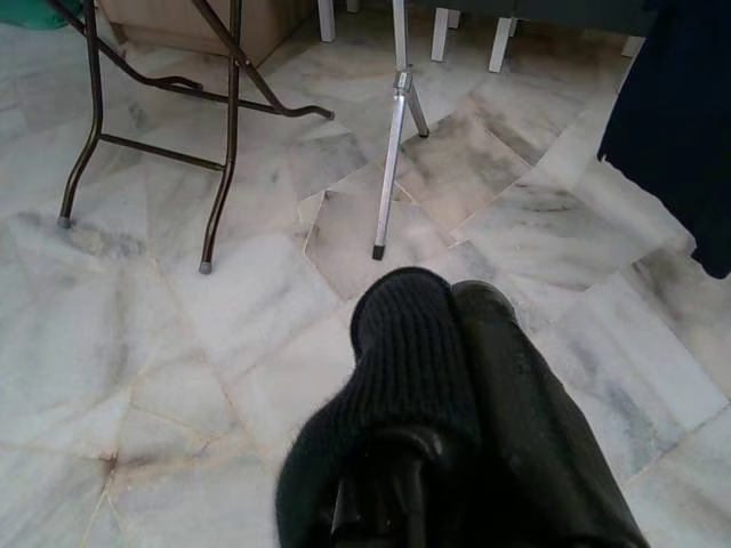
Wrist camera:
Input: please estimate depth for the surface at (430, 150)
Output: Around 1237 mm.
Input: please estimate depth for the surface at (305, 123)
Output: Around 1315 mm.
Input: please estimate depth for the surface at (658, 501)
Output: Around 725 mm.
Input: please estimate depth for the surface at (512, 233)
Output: Around 1054 mm.
